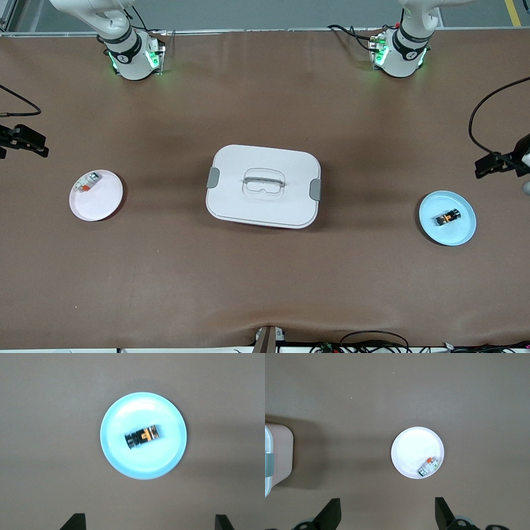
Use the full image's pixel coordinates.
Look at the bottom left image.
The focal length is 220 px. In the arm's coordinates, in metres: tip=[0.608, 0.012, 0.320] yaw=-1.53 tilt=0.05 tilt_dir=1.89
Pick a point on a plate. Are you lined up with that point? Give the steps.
Plate: pixel (144, 461)
Going straight down, the gripper lands at: (166, 456)
Error right in the picture ≈ -0.051 m
Error up in the picture ≈ -0.011 m
Picture right, in the arm's axes = (cos(yaw), sin(yaw)) = (cos(-1.53), sin(-1.53)) = (0.041, -0.999)
Picture up, in the arm's axes = (-sin(yaw), cos(yaw)) = (0.999, 0.041)
Move = error right × picture right + error up × picture up = -0.051 × (0.041, -0.999) + (-0.011) × (0.999, 0.041) = (-0.013, 0.050) m
Target = tip + move = (0.608, 0.012) + (-0.013, 0.050) = (0.595, 0.062) m
Distance to move = √((-0.013)² + 0.050²) = 0.052 m
Lined up (within 0.02 m)? 0.052 ≥ 0.02, so no
